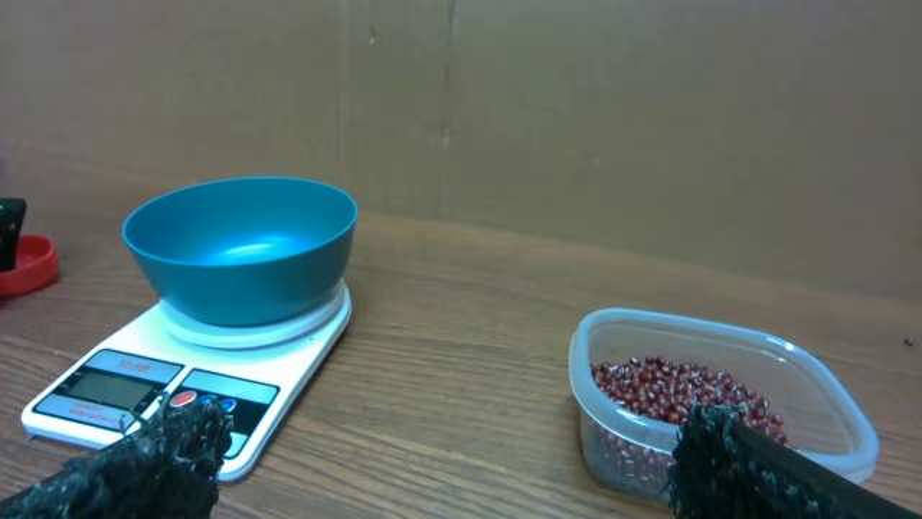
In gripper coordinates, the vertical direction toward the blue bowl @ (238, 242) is down.
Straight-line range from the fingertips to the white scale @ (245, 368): 10.9 inches.
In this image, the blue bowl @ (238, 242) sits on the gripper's left.
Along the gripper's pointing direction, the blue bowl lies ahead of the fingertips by 12.7 inches.
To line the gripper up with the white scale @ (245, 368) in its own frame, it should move 5.9 inches left and 5.3 inches down.
